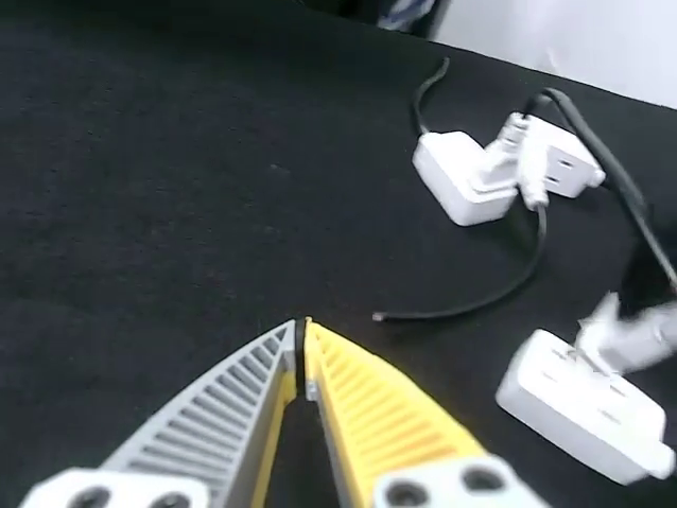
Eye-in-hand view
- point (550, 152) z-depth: 10.3 inches.
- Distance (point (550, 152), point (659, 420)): 5.7 inches.
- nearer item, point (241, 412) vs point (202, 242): Point (241, 412).
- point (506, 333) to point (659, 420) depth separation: 1.4 inches.
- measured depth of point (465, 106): 12.4 inches.
